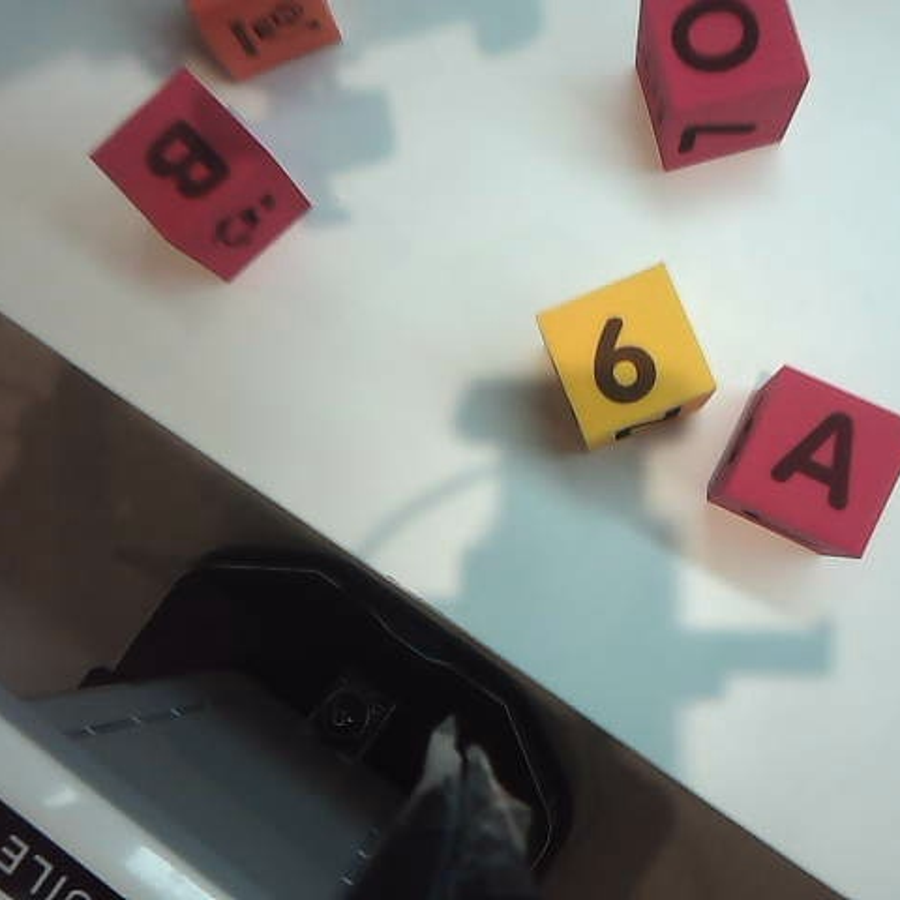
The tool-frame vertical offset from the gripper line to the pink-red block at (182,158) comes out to 0.7 cm up.
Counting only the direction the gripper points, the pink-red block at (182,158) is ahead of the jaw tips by 26.4 cm.
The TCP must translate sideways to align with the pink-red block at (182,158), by 13.0 cm to the left.
